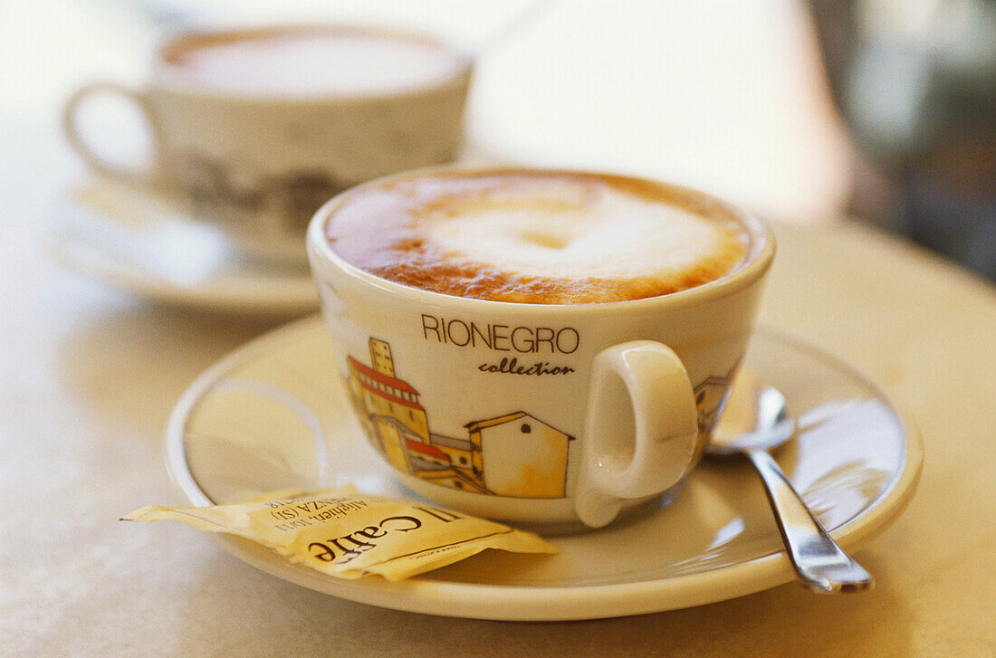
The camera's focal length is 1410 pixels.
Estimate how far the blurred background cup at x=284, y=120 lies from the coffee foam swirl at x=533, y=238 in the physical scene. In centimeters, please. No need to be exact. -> 13 cm
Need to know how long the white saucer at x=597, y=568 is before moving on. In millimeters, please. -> Maybe 155 mm.
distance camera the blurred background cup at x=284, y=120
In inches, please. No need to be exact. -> It's roughly 16 in from the lens.
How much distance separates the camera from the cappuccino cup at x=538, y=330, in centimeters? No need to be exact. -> It's 27 cm away.
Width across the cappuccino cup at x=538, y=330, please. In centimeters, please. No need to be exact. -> 9 cm wide.
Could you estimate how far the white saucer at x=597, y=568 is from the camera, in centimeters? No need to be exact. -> I'd say 28 cm.
